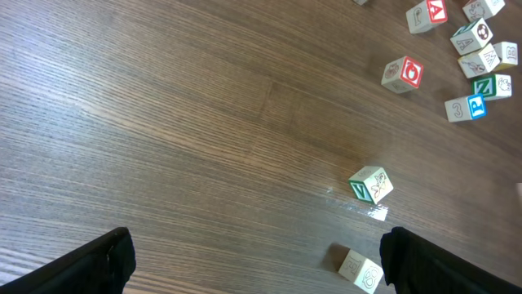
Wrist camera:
Relative to the TCP, is the circle at (483, 32) off to the right?
A. No
B. Yes

B

Estimate how much forward motion is left before the fingertips come level with the circle at (483, 32).
A. 67 centimetres
B. 99 centimetres
C. 46 centimetres
D. 31 centimetres

D

In its own camera frame, must the tool tip rise or drop to point straight at the circle at (483, 32)?
A. down
B. up

B

